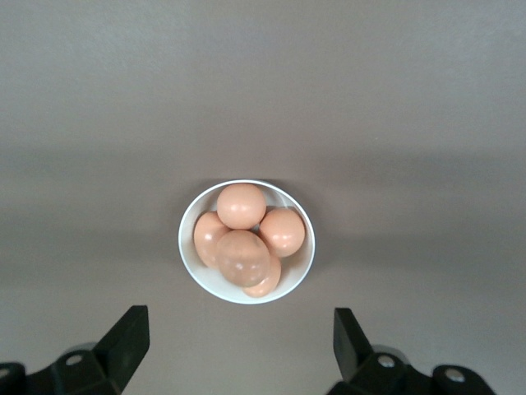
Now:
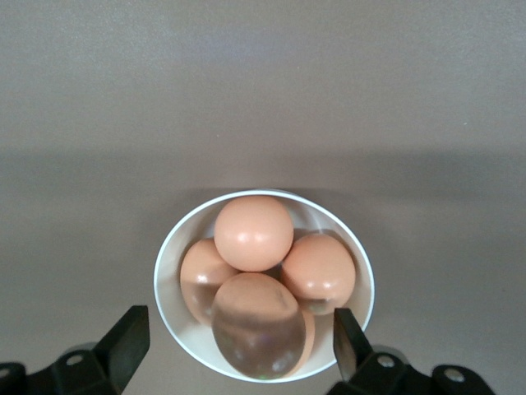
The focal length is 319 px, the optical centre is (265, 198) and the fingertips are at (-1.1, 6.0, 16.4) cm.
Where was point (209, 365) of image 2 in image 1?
[213, 291]
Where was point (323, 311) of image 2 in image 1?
[284, 254]
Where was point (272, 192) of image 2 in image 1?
[254, 181]
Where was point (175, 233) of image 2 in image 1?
[191, 207]
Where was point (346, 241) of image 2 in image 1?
[300, 213]
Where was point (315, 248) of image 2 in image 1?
[279, 216]
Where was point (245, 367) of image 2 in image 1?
[235, 282]
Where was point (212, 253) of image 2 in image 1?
[215, 220]
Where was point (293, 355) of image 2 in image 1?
[263, 275]
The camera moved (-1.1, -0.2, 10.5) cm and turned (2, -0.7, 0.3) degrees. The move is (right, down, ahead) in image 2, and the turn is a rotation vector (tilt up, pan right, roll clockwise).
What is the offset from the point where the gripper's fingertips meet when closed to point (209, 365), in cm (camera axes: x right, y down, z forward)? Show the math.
In image 1: (213, 291)
Lens distortion: small
With the camera's turn undone = (213, 291) rotated by (-2, 0.7, -0.3) degrees = (217, 303)
Parallax in y = 303 - 365 = -62 px
Pixels from centre = 303 - 198 = 105 px
Depth = (focal length × move down - pixels from centre × move ahead) / parallax = (319 × (-0.2) - 105 × 10.5) / (-62) = (-63.8 - 1102.5) / (-62) = -1166.3 / (-62) = 18.8 cm
Right of the camera = (x - centre x) × depth / focal length = (209 - 265) × 18.8 / 319 = -3.3 cm
Down from the camera = (y - centre y) × depth / focal length = (365 - 198) × 18.8 / 319 = 9.8 cm
Offset = (right, down, depth) - fingertips = (-3.3, 9.8, 18.8) - (-1.1, 6.0, 16.4) = (-2.2, 3.8, 2.4) cm
Would closing now pinch that exact spot? no
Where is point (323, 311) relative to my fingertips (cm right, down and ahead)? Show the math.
In image 1: (284, 254)
Lens distortion: small
With the camera's turn undone = (284, 254) rotated by (-2, 0.7, -0.3) degrees = (288, 265)
Parallax in y = 265 - 311 = -46 px
Pixels from centre = 265 - 198 = 67 px
Depth = (focal length × move down - pixels from centre × move ahead) / parallax = (319 × (-0.2) - 67 × 10.5) / (-46) = (-63.8 - 703.5) / (-46) = -767.3 / (-46) = 16.7 cm
Right of the camera = (x - centre x) × depth / focal length = (323 - 265) × 16.7 / 319 = 3.0 cm
Down from the camera = (y - centre y) × depth / focal length = (311 - 198) × 16.7 / 319 = 5.9 cm
Offset = (right, down, depth) - fingertips = (3.0, 5.9, 16.7) - (-1.1, 6.0, 16.4) = (4.1, -0.1, 0.3) cm
Would closing now pinch that exact spot? maybe
